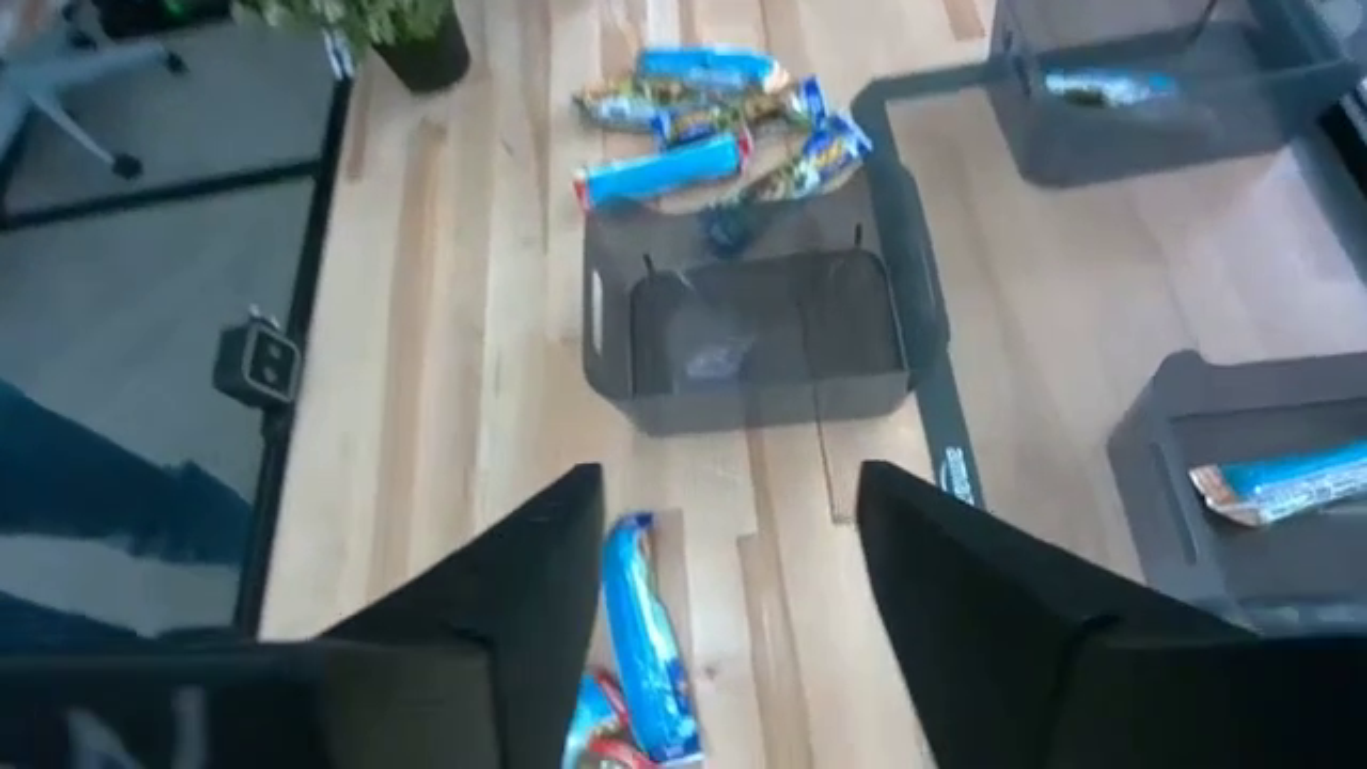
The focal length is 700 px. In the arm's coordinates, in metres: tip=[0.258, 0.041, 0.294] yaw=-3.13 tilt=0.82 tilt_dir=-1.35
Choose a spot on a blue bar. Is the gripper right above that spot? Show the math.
Blue bar: pixel (639, 639)
Where the gripper would land: (815, 643)
Error right in the image ≈ -0.093 m
Error up in the image ≈ 0.001 m
Image right, in the arm's axes = (cos(yaw), sin(yaw)) = (cos(-3.13), sin(-3.13)) = (-1.000, -0.012)
Image up, in the arm's axes = (-sin(yaw), cos(yaw)) = (0.012, -1.000)
Move = error right · image right + error up · image up = -0.093 · (-1.000, -0.012) + 0.001 · (0.012, -1.000) = (0.093, 0.000) m
Target = tip + move = (0.258, 0.041) + (0.093, 0.000) = (0.351, 0.041) m
Length of the move = √(0.093² + 0.000²) = 0.093 m
Lined up (within 0.02 m)? 0.093 ≥ 0.02, so no
